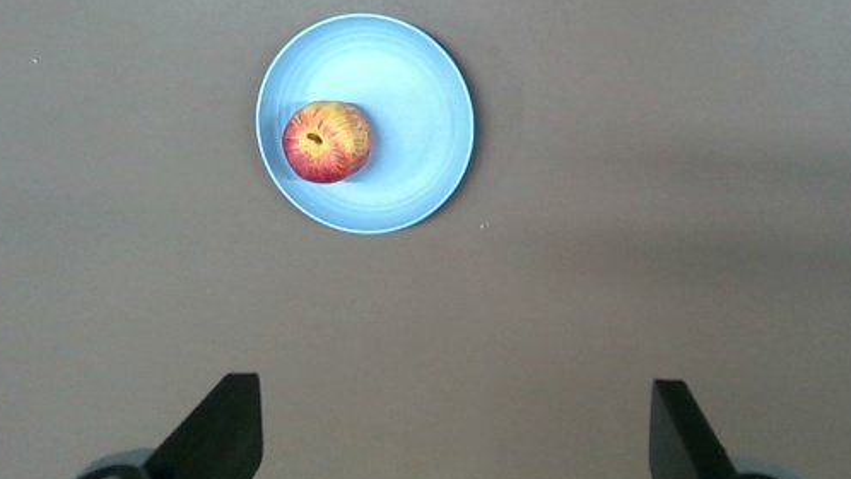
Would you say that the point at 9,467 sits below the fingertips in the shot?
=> yes
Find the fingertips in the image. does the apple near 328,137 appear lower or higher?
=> higher
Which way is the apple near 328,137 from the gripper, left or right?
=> left
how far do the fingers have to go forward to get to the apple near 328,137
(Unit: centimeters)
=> 40.3 cm
